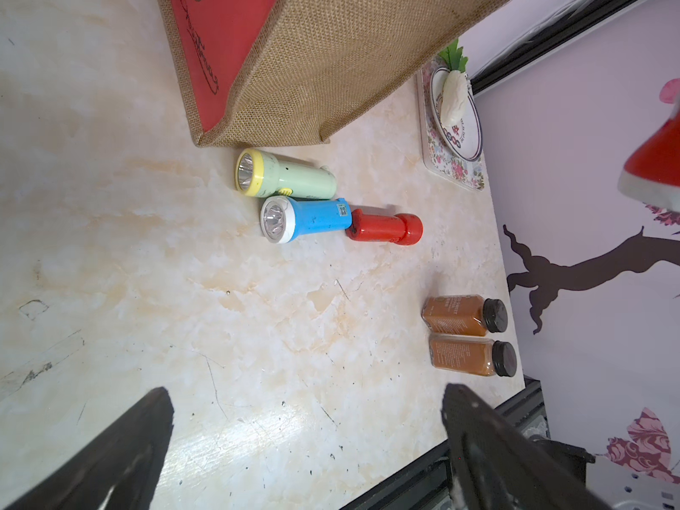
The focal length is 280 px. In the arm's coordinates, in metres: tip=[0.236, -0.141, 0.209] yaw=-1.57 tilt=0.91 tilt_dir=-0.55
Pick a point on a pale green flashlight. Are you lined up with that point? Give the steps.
Pale green flashlight: pixel (286, 174)
Where the gripper would land, going straight down: (180, 358)
Error right in the image ≈ 0.080 m
Error up in the image ≈ 0.174 m
Image right, in the arm's axes = (cos(yaw), sin(yaw)) = (cos(-1.57), sin(-1.57)) = (0.001, -1.000)
Image up, in the arm's axes = (-sin(yaw), cos(yaw)) = (1.000, 0.001)
Move = error right · image right + error up · image up = 0.080 · (0.001, -1.000) + 0.174 · (1.000, 0.001) = (0.174, -0.080) m
New position = tip + move = (0.236, -0.141) + (0.174, -0.080) = (0.410, -0.221) m
Distance to move = √(0.174² + (-0.080)²) = 0.192 m
Lined up (within 0.02 m)? 0.192 ≥ 0.02, so no
